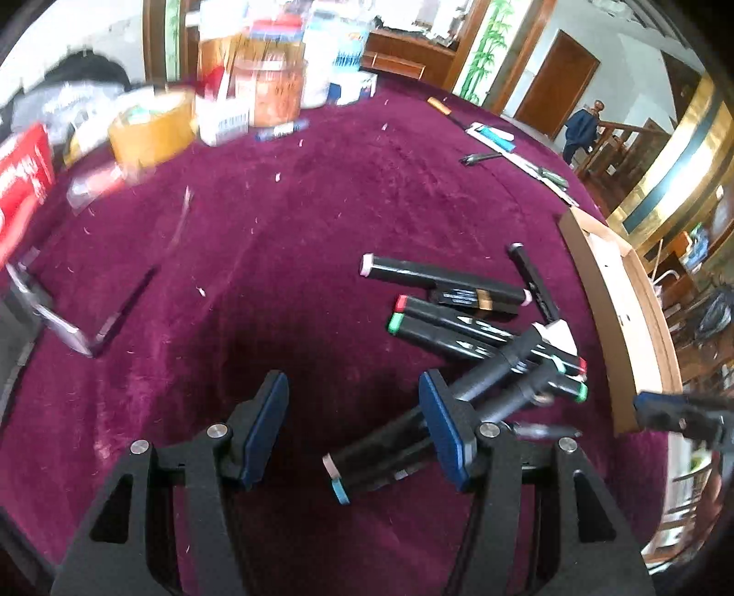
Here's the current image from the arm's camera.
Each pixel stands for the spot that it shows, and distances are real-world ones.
Please give distance of the spot at pixel (515, 210) from the spot at pixel (571, 339). Roughly is fine. Use a full sentence.
The real-world distance between the spot at pixel (515, 210) and the spot at pixel (571, 339) is approximately 191 millimetres.
Please give distance of the spot at pixel (592, 321) from the spot at pixel (397, 134). Roughly is fine. Use a full sentence.
The real-world distance between the spot at pixel (592, 321) and the spot at pixel (397, 134) is approximately 335 millimetres.
Please give distance of the spot at pixel (494, 360) from the spot at pixel (191, 189). Roughly is fine. Use a full sentence.
The real-world distance between the spot at pixel (494, 360) and the spot at pixel (191, 189) is approximately 260 millimetres.
What's the z-distance of the spot at pixel (571, 339) from the camera? Roughly is fine. Use a full sentence.
In this image, the depth of the spot at pixel (571, 339) is roughly 181 millimetres.
Estimate the distance between the camera and the spot at pixel (494, 360). Roughly is fine. Tell me briefly.
The depth of the spot at pixel (494, 360) is 139 millimetres.
Is the spot at pixel (191, 189) more in the foreground than the spot at pixel (327, 445)? Answer yes or no.
no
